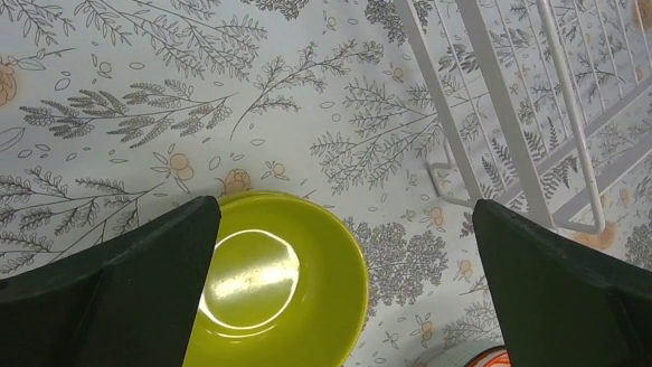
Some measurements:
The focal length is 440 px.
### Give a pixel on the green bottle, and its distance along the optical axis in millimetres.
I don't see any green bottle in this image.

